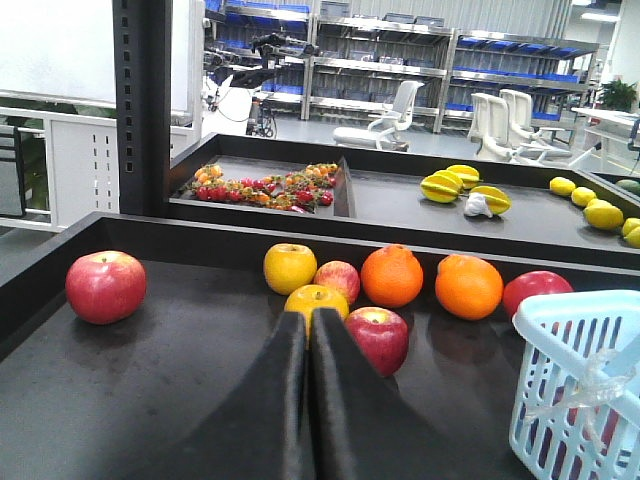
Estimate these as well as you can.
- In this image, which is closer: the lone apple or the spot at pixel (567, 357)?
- The spot at pixel (567, 357).
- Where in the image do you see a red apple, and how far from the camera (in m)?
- (377, 339), 0.57m
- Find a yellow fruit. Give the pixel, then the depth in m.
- (312, 298), 0.62m
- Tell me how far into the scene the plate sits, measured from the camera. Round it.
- Plate not found.
